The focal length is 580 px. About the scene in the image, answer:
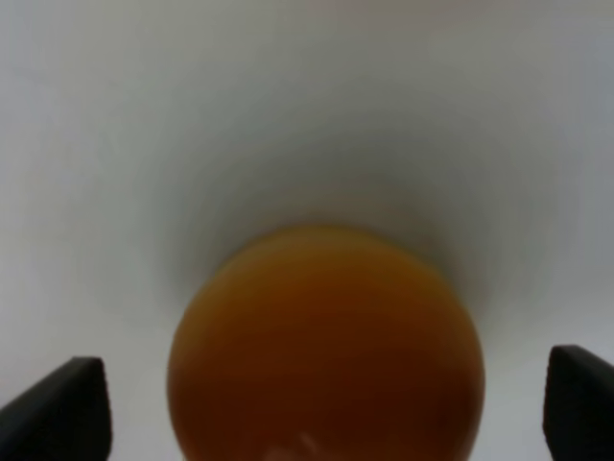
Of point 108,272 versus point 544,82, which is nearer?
point 544,82

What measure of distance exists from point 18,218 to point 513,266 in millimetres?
118

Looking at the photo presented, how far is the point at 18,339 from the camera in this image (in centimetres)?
15.1

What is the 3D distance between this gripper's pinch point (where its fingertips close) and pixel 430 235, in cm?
4.2

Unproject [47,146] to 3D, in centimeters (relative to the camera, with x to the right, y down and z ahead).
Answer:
(-5.9, -2.0, 13.3)

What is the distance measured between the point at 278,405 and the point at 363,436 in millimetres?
16

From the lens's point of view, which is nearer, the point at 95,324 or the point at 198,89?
the point at 198,89

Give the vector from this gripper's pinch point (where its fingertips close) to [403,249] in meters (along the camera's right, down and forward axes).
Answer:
(0.018, -0.027, 0.018)

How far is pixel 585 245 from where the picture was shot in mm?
134

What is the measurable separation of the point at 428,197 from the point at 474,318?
33mm

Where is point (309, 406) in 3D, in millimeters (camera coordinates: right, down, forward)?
(1, 31, 103)

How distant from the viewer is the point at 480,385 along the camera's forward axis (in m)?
0.12

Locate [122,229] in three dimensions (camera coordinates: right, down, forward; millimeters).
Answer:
(-44, -1, 139)

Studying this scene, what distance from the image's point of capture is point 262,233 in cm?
13.8

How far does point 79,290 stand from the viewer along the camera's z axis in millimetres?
146

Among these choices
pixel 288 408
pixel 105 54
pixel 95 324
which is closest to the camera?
pixel 288 408

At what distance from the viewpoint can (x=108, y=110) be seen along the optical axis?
5.09 inches

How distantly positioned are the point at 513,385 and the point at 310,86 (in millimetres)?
90

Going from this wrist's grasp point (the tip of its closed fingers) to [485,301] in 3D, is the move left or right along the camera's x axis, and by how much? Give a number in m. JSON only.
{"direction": "right", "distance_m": 0.039}

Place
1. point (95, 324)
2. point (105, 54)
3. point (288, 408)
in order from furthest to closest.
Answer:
point (95, 324) > point (105, 54) > point (288, 408)

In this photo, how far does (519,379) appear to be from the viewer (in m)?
0.15

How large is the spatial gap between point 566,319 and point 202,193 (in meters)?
0.09

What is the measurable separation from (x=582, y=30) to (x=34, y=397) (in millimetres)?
125

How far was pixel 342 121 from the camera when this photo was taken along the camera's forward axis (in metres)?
0.13

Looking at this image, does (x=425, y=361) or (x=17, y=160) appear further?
(x=17, y=160)

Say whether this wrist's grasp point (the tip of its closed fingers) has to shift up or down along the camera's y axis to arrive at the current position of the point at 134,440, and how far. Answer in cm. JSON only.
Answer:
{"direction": "down", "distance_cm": 2.6}

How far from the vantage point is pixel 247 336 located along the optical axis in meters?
0.11
